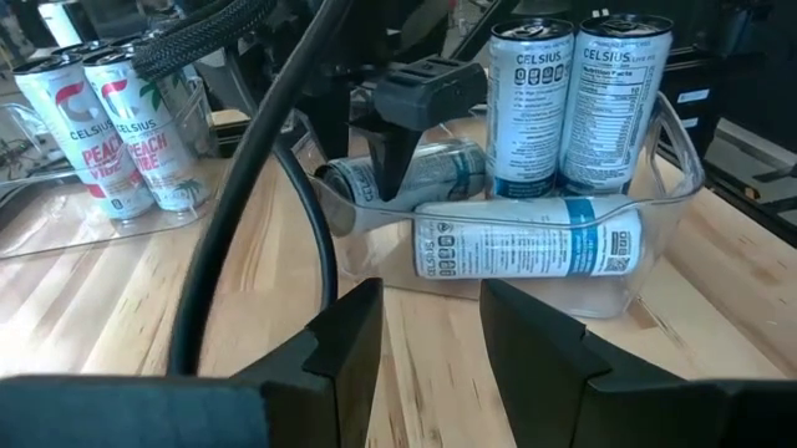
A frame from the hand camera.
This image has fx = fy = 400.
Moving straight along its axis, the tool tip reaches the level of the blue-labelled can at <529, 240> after 145 millimetres.
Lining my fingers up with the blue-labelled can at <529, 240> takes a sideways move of 72 millimetres right.
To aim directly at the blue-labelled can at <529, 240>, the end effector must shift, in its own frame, down.
